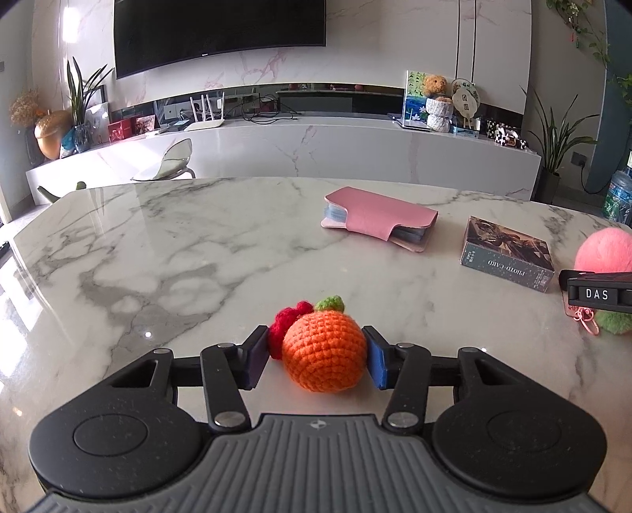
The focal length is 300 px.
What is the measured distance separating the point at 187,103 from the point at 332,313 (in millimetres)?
1672

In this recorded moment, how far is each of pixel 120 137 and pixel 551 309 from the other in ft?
6.45

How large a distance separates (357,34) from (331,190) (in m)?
1.31

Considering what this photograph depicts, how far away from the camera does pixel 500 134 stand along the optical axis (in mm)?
1229

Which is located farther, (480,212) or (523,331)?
(480,212)

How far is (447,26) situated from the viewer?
1.02 meters

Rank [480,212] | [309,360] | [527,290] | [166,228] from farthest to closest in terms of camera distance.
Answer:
[480,212] → [166,228] → [527,290] → [309,360]

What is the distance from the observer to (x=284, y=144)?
1.26 metres

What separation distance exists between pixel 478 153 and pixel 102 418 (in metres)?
1.53

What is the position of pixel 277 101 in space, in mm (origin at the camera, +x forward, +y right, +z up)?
(1378, -209, 855)

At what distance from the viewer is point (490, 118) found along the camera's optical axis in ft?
4.27

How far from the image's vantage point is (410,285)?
20.9 cm

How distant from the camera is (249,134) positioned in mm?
1234

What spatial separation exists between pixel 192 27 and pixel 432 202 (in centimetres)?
148.4

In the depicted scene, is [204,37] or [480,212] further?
[204,37]

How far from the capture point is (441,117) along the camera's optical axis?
1.21 m

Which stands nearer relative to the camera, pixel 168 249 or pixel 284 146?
pixel 168 249

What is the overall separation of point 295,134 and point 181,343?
123.6 cm

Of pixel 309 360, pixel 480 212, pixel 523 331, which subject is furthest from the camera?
pixel 480 212

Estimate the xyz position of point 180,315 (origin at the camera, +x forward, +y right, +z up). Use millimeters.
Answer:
(182, -93, -35)

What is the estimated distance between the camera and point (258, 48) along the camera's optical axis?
3.598ft

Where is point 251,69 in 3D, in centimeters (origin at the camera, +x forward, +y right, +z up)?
(125.3, -33.9, 100.0)

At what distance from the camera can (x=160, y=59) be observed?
3.578ft
